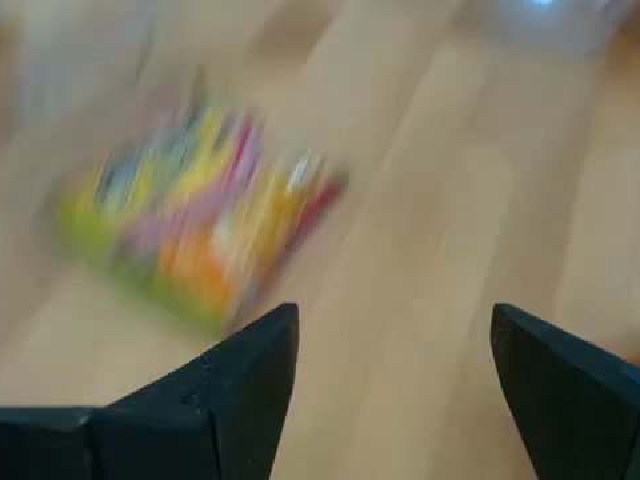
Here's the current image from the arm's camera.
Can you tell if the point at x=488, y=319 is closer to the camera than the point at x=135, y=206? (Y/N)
N.
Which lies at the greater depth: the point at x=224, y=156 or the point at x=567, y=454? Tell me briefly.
I think the point at x=224, y=156.
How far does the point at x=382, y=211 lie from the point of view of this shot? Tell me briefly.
Approximately 29.5 cm.
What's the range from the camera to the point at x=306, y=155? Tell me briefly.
Around 31.2 cm.
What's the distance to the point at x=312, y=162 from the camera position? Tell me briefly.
28.4 cm from the camera.
